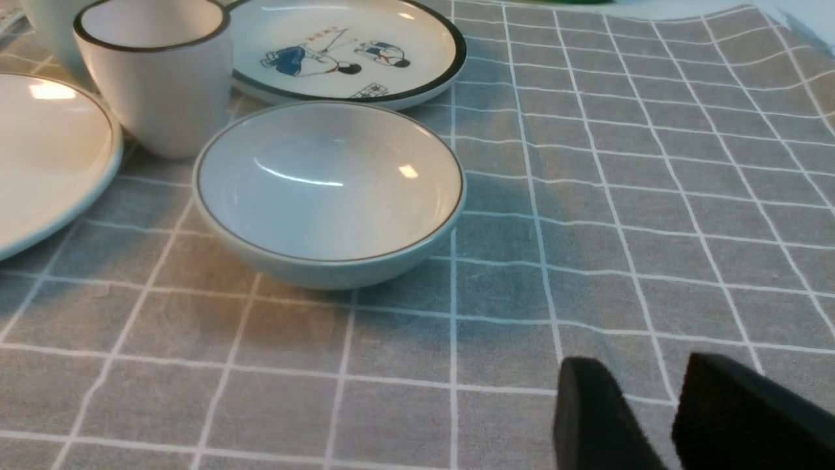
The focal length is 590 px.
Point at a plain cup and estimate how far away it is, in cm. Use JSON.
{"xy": [169, 85], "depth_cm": 30.3}
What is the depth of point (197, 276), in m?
0.282
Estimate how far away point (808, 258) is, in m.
0.337
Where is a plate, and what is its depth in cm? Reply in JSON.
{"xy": [363, 51], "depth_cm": 45.0}
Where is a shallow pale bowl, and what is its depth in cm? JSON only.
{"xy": [329, 185], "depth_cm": 32.8}
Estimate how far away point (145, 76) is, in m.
0.295
